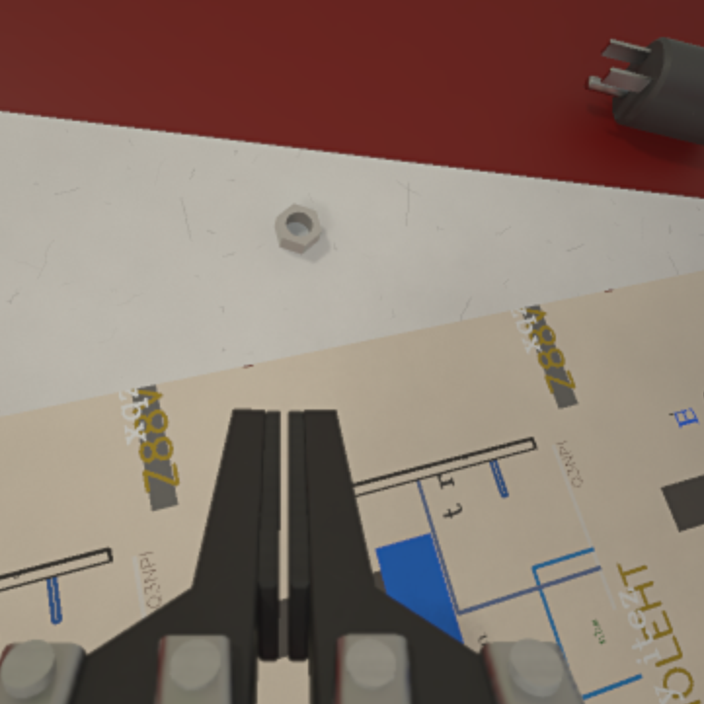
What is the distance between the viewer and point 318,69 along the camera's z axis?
8.61 inches

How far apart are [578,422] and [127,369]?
0.136 meters

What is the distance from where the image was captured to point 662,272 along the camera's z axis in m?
0.226

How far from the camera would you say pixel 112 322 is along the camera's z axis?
176 millimetres

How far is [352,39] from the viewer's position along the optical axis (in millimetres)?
226

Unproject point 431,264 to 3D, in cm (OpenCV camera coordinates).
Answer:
(2.5, -2.9, 20.6)

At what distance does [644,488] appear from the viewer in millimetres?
201

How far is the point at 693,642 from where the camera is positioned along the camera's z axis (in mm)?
191

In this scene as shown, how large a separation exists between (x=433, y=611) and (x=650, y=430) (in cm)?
8.9

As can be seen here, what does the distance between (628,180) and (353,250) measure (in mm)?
110

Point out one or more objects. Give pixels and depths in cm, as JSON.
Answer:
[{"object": "plug", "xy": [683, 90], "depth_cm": 21.7}, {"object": "nut", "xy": [301, 217], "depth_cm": 19.6}]

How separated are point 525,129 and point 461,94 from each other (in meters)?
0.027

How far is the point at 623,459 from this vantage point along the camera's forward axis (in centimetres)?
20.2

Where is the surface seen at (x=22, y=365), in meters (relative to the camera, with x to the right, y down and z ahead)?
(-0.091, 0.004, 0.167)

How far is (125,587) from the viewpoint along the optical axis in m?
0.159
